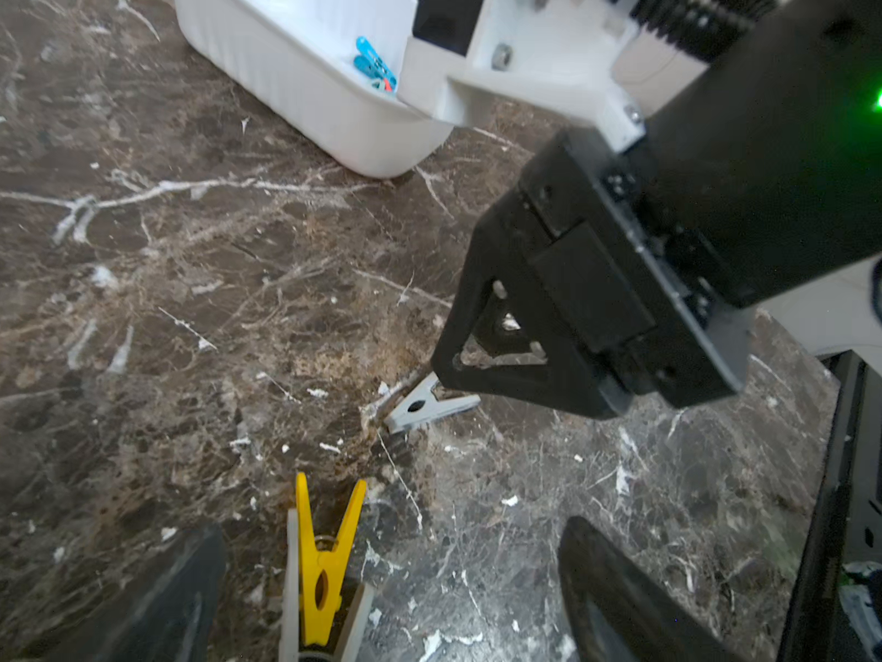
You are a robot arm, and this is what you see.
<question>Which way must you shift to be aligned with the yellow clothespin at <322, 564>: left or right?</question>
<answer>left</answer>
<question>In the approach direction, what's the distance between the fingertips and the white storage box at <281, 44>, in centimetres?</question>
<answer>22.9 centimetres</answer>
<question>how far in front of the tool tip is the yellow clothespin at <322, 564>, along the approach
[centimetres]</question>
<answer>2.8 centimetres</answer>
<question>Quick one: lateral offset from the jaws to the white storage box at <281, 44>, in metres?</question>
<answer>0.069 metres to the left</answer>
